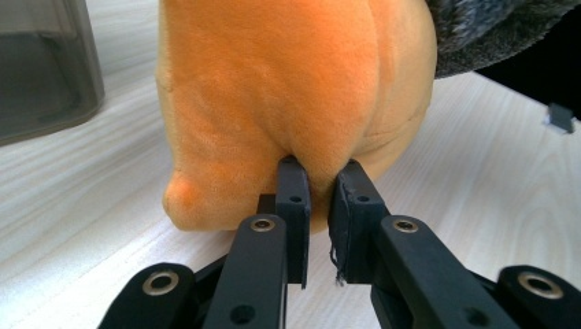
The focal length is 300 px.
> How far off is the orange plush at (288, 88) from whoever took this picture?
Approximately 3.9 inches.
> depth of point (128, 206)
Approximately 5.9 inches.
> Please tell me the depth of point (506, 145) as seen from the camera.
Approximately 9.8 inches.
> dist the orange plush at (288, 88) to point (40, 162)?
Approximately 5.8 inches.
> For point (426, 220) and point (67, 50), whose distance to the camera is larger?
Point (426, 220).
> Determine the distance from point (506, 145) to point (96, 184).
Approximately 11.9 inches.
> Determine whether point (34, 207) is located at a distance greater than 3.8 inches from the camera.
Yes.
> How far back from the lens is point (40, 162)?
Approximately 6.2 inches.
